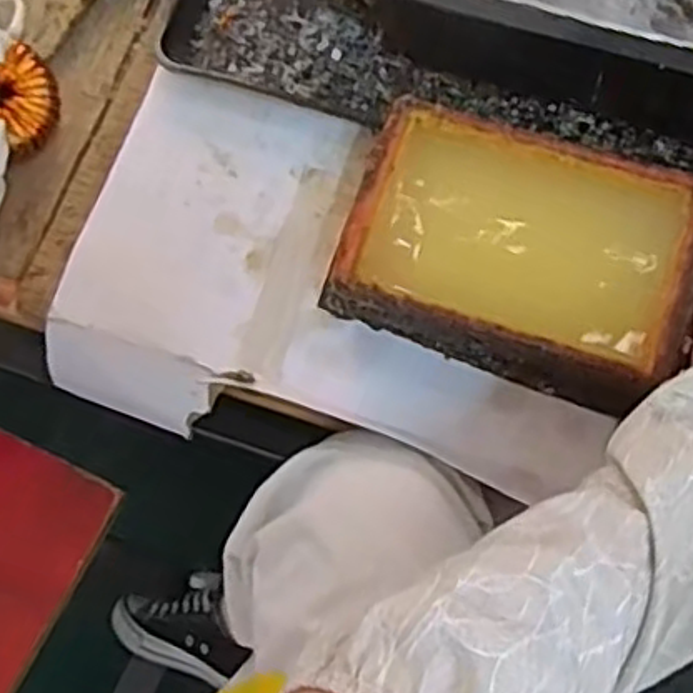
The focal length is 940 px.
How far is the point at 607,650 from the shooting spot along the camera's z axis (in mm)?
348

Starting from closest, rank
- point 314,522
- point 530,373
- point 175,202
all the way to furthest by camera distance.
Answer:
1. point 314,522
2. point 530,373
3. point 175,202

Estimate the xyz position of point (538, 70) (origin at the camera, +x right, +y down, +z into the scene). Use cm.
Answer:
(12.9, -18.5, 61.3)

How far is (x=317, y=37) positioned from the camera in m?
0.66

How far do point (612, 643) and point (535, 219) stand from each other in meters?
0.27

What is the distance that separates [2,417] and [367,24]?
0.99 m

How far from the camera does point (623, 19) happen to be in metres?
0.55

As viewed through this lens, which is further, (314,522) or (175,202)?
(175,202)

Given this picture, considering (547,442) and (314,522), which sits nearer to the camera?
(314,522)

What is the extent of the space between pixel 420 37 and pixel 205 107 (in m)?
0.15

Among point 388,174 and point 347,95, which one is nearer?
point 388,174

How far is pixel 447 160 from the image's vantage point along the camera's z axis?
551 mm

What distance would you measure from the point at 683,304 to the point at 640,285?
26 mm

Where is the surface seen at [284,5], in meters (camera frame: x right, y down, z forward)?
(-0.045, -0.244, 0.665)

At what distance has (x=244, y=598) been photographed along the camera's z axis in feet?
1.79

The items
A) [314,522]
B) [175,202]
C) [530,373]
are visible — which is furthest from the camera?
[175,202]

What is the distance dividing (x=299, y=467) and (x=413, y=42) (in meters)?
0.30

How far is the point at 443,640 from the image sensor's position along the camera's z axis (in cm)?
32.4

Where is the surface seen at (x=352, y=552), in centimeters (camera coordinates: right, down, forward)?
(0.4, 10.7, 49.7)

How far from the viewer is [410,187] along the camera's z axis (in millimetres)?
547

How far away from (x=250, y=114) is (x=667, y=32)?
0.28 m

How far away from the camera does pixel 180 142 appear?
63.6cm

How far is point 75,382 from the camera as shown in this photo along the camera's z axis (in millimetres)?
617
